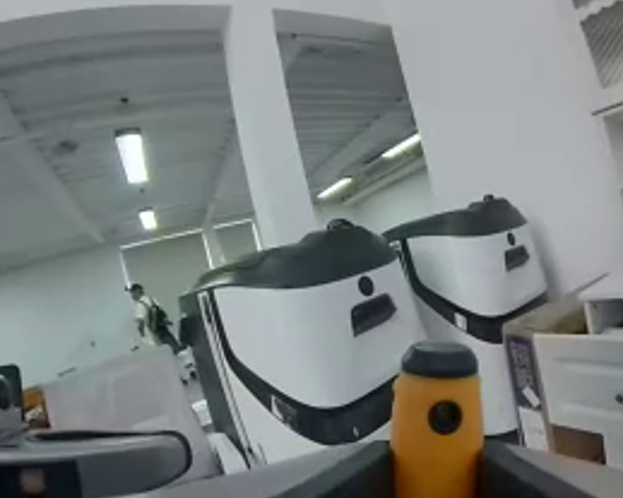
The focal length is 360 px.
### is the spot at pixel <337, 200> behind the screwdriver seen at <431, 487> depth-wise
Yes.

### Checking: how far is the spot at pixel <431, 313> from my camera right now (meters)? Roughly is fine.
Looks like 1.23 m.

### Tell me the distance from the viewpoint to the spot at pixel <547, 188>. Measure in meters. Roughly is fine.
About 1.32 m from the camera.

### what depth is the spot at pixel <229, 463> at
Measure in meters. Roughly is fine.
The camera is 0.95 m from the spot at pixel <229, 463>.

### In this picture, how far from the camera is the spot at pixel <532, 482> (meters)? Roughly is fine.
Somewhere near 0.06 m.

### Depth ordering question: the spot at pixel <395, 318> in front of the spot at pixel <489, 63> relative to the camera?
Yes.

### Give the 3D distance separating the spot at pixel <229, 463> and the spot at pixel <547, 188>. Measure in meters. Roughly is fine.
Around 1.55 m.

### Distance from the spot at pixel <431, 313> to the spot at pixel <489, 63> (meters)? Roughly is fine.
Roughly 1.21 m.

